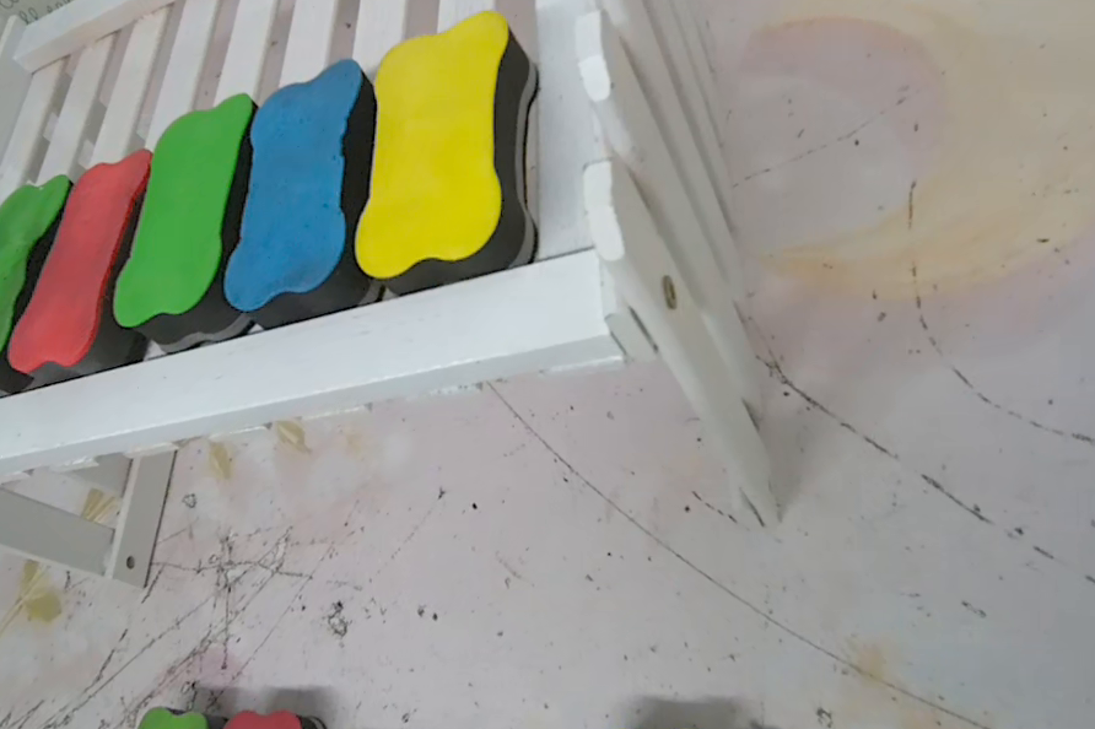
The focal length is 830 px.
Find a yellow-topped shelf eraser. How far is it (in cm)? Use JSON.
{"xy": [448, 225], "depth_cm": 18.5}
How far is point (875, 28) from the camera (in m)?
0.333
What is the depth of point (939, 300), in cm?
27.5
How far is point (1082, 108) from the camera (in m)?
0.280
